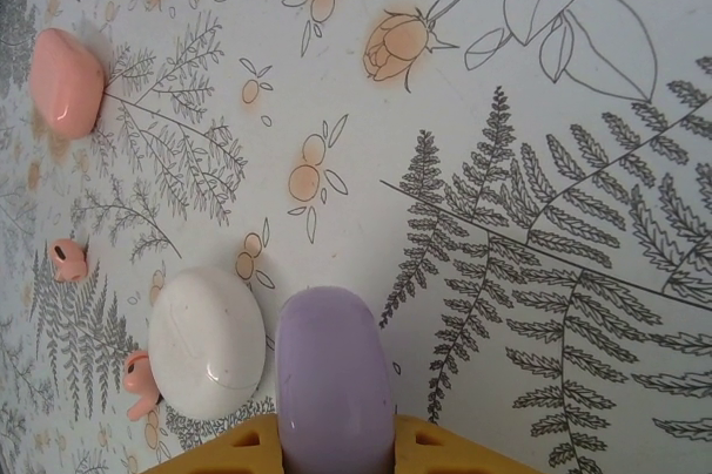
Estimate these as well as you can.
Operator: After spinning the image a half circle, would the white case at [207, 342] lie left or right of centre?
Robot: right
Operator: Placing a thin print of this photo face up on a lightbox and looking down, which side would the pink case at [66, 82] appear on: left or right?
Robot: left
